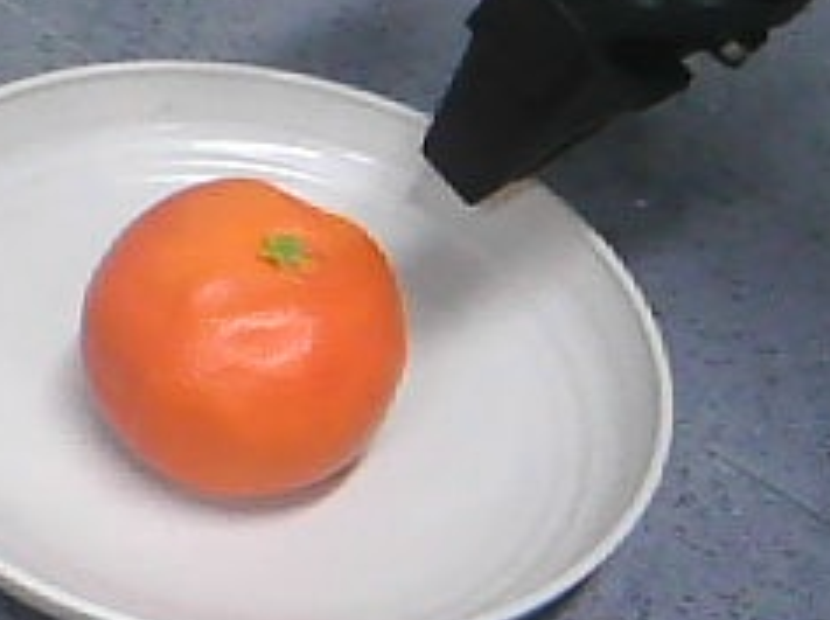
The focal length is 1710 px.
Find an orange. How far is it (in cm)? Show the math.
Location: (246, 310)
Edge pixels: (100, 270), (385, 412)
Span in the image = sqrt((385 - 100)^2 + (412 - 270)^2) = 318 px
Actual span ≈ 6.9 cm
Depth = focal length * actual span / span in the image = 1710 * 6.9 / 318 = 37.1 cm
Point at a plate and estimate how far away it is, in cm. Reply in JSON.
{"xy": [509, 471], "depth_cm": 41.2}
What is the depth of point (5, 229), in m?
0.43
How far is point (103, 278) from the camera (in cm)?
37.3
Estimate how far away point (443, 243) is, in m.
0.46
